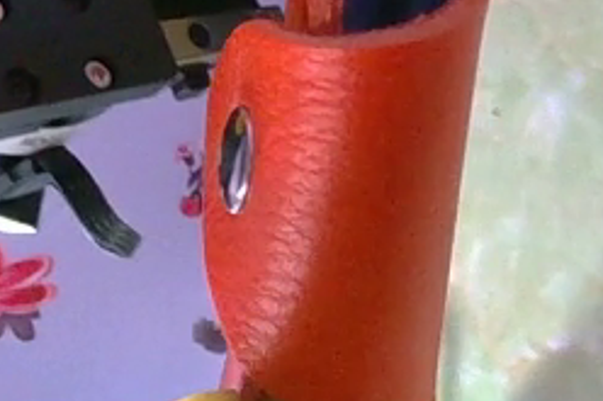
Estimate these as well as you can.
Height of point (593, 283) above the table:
0.0in
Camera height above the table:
9.8in
